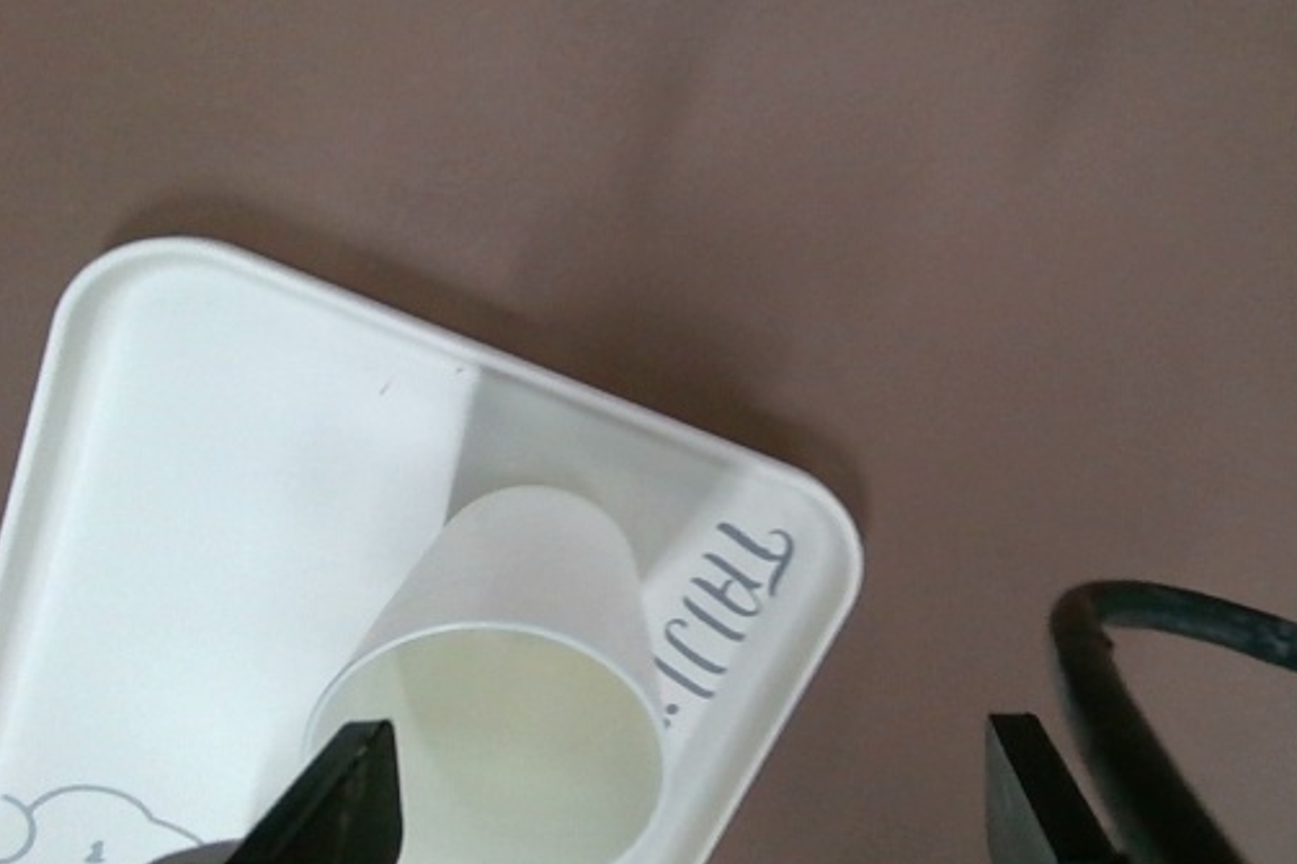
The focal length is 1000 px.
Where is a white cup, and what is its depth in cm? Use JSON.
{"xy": [524, 813], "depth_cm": 21.1}
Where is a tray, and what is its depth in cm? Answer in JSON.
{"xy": [253, 439], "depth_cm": 26.5}
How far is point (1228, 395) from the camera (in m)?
0.290
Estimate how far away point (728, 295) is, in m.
0.268
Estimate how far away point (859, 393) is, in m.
0.280
